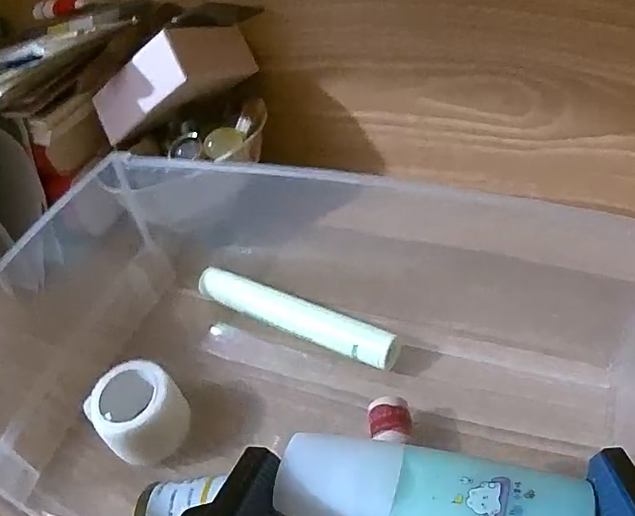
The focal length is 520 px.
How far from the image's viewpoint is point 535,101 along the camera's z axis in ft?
0.83

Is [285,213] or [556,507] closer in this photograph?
[556,507]

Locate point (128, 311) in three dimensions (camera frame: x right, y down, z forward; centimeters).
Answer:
(-10.1, 2.5, 26.5)

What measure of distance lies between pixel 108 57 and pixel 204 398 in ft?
0.62

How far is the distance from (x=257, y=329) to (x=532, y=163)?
0.18 meters

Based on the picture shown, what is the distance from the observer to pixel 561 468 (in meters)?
0.17

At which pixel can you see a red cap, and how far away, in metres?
(392, 421), 0.171 metres

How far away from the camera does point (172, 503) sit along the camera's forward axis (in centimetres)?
14.0

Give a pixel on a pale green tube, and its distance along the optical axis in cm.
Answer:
(298, 317), 22.7 cm

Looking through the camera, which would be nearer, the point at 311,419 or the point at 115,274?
the point at 311,419

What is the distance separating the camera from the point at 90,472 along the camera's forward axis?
0.673 ft

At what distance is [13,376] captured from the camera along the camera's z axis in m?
0.20

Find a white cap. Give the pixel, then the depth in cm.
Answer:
(339,487), 10.5 cm

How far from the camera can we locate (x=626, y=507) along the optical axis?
0.08 meters

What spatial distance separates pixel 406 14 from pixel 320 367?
18.6cm

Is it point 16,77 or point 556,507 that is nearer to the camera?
point 556,507

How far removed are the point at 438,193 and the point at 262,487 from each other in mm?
118

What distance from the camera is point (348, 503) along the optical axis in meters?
0.10

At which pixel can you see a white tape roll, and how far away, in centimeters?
[137,410], 19.8 centimeters

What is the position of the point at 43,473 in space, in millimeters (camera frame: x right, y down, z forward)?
(-135, 93, 209)

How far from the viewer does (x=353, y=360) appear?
0.22 m
